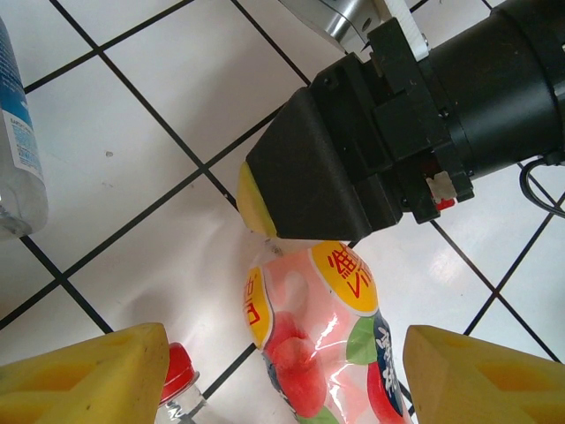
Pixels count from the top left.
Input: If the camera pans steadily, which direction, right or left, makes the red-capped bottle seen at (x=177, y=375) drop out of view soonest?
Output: right
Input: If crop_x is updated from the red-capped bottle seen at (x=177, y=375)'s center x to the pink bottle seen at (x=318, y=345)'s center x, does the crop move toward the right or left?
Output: right
